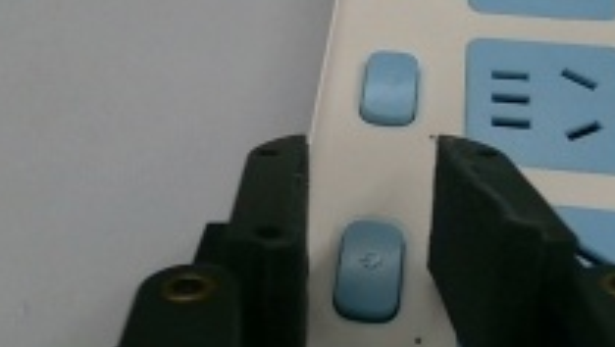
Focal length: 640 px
Does the power strip at 498,54 sit beyond the 13 inches mark from the camera? (Y/N)
Answer: N.
Next: the surface at 27,133 or the surface at 613,336, which is closer to the camera?
Answer: The surface at 613,336.
Compared with the surface at 145,236, is the surface at 328,169 closer to the camera? (Y/N)
Answer: Y.
What's the distance from my viewpoint to the surface at 157,95?
Answer: ~7 inches.
Now find how far the power strip at 498,54 is from the surface at 1,204.
Answer: ~5 inches.
Looking at this photo, is the surface at 451,163 or the surface at 1,204 farther from where the picture was taken?
Answer: The surface at 1,204.
